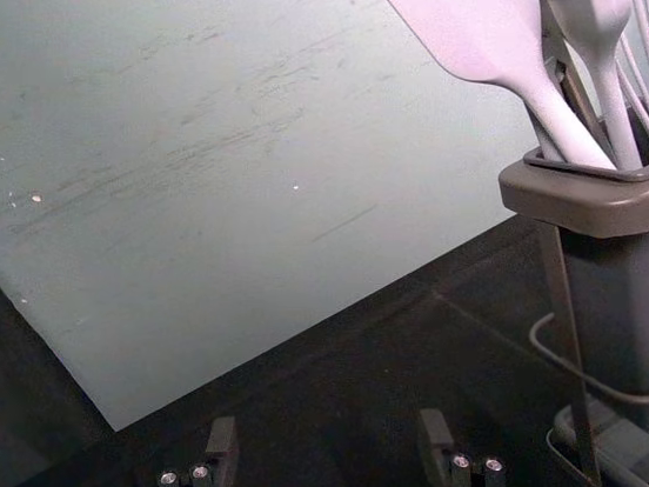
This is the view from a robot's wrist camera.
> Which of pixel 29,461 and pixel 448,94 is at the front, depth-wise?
pixel 29,461
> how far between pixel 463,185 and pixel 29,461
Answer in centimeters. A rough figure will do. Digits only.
75
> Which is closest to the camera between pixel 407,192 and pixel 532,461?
pixel 532,461
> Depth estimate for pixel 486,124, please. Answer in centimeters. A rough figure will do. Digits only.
77
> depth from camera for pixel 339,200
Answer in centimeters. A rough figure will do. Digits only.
72
